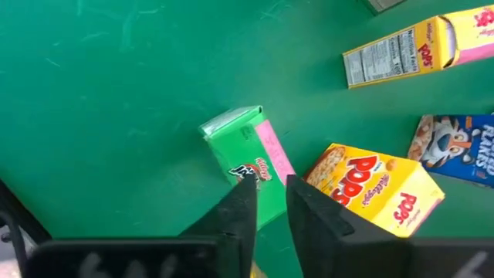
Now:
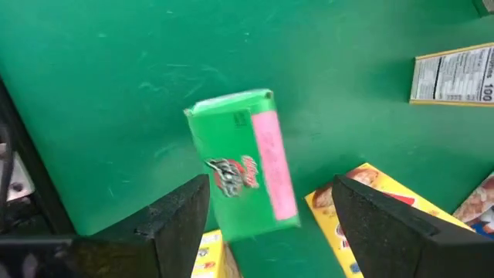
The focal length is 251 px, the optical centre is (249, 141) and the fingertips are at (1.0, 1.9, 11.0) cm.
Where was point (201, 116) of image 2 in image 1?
[217, 137]
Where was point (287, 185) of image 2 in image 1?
[291, 170]
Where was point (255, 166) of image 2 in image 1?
[265, 163]
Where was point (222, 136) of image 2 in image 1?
[237, 148]
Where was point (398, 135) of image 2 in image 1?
[349, 114]
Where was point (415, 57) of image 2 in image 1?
[342, 54]
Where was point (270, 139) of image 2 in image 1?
[270, 140]
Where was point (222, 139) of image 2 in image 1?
[237, 150]
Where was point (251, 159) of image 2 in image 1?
[261, 159]
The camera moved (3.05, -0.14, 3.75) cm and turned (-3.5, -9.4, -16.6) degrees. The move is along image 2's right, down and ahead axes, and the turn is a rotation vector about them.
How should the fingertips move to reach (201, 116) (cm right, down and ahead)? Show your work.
Match in image 1: (217, 137)
Lens distortion: small
With the camera's turn undone = (217, 137) rotated by (3.5, 9.4, 16.6) degrees = (262, 119)
Disparity in x = 262 - 201 = 61 px
Pixels from centre = 262 - 249 = 13 px
Depth = (focal length × move right - pixels from centre × move ahead) / disparity = (251 × 3.05 - 13 × 3.75) / 61 = (765.55 - 48.75) / 61 = 716.8 / 61 = 11.8 cm
Right of the camera = (x - centre x) × depth / focal length = (201 - 249) × 11.8 / 251 = -2.3 cm
Down from the camera = (y - centre y) × depth / focal length = (116 - 141) × 11.8 / 251 = -1.2 cm
From the fingertips = (right, down, depth) - fingertips = (-2.3, -1.2, 11.8) - (1.0, 1.9, 11.0) = (-3.3, -3.1, 0.8) cm
Between the fingers? no
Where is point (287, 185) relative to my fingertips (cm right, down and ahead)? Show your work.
Match in image 1: (291, 170)
Lens distortion: small
With the camera's turn undone = (291, 170) rotated by (3.5, 9.4, 16.6) degrees = (326, 173)
Disparity in x = 326 - 287 = 39 px
Pixels from centre = 326 - 249 = 77 px
Depth = (focal length × move right - pixels from centre × move ahead) / disparity = (251 × 3.05 - 77 × 3.75) / 39 = (765.55 - 288.75) / 39 = 476.8 / 39 = 12.2 cm
Right of the camera = (x - centre x) × depth / focal length = (287 - 249) × 12.2 / 251 = 1.8 cm
Down from the camera = (y - centre y) × depth / focal length = (185 - 141) × 12.2 / 251 = 2.1 cm
From the fingertips = (right, down, depth) - fingertips = (1.8, 2.1, 12.2) - (1.0, 1.9, 11.0) = (0.8, 0.2, 1.2) cm
Between the fingers? maybe
